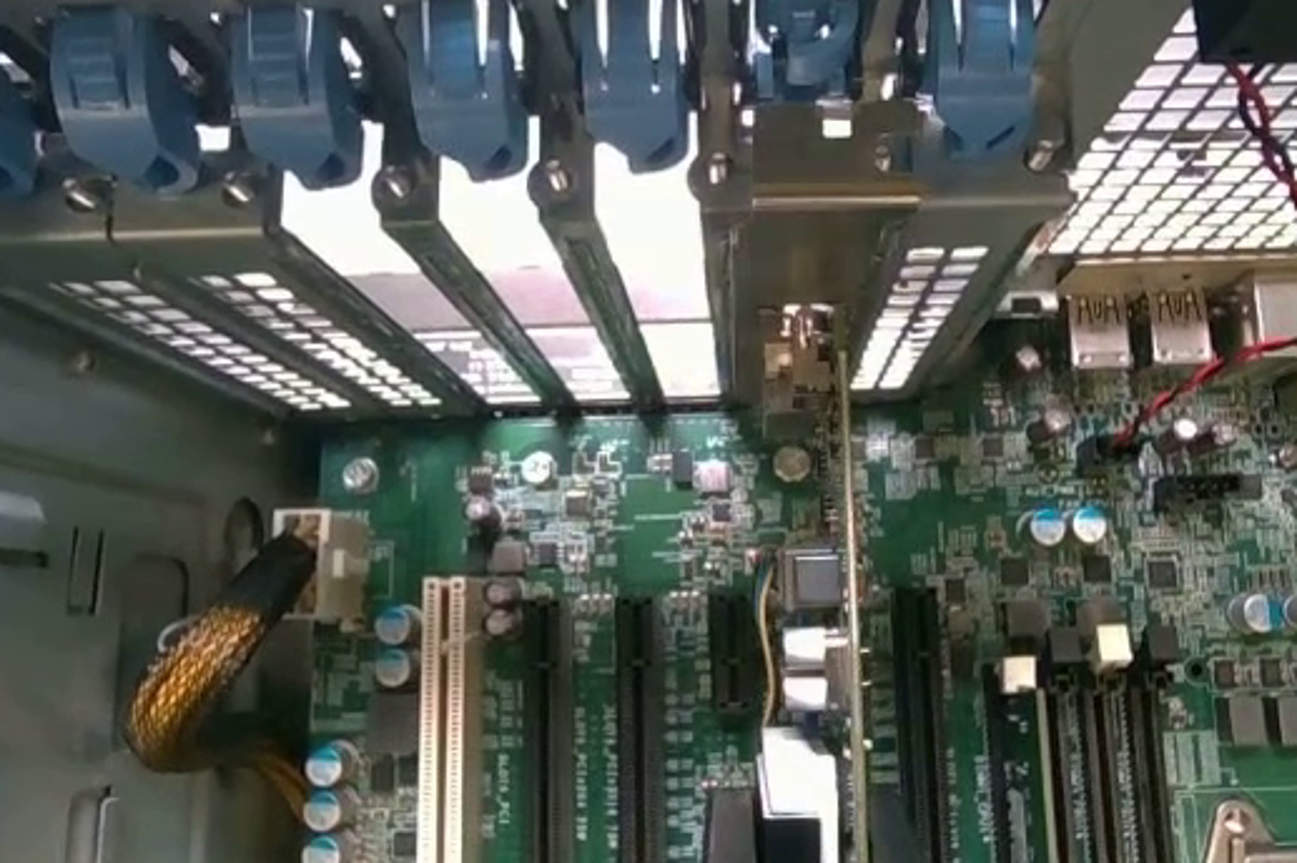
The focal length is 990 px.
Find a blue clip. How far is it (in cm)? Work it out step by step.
Pixel: (299, 121)
Edges: (237, 104), (351, 88)
Size in pixels = sqrt((351 - 237)**2 + (104 - 88)**2) = 115 px
Real size ~ 1.3 cm
Depth = focal length * real size / size in pixels = 990 * 1.3 / 115 = 11.2 cm
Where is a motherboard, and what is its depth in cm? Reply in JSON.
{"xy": [1210, 668], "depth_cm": 21.8}
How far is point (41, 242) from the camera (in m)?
0.125
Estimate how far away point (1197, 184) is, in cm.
16.8
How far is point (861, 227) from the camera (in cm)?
13.1
